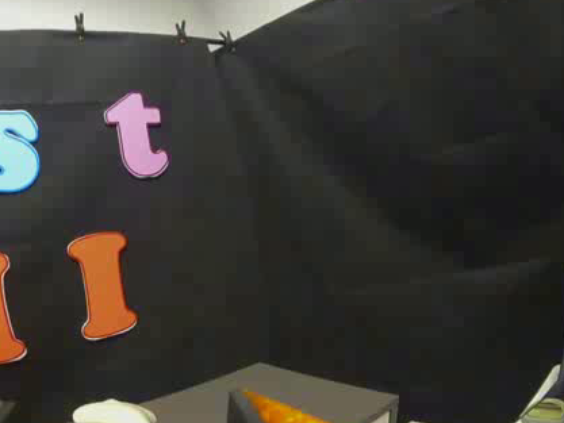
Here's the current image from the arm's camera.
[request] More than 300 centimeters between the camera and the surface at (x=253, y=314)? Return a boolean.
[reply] False
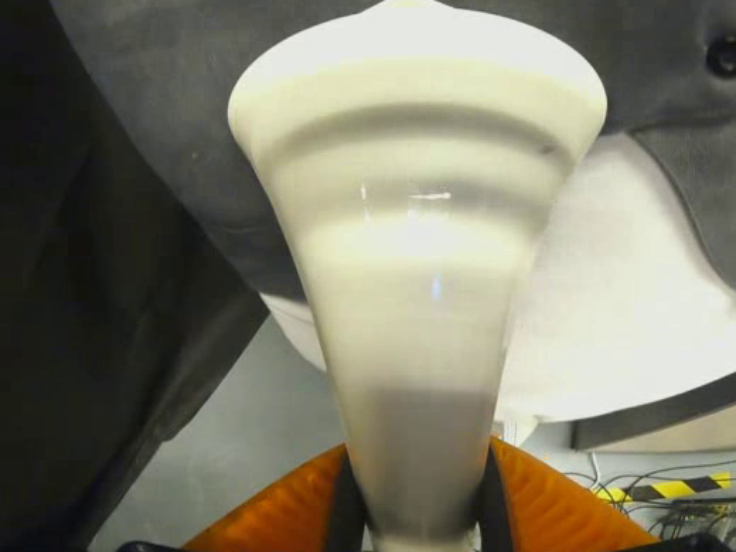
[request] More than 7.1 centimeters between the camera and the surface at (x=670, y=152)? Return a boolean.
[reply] True
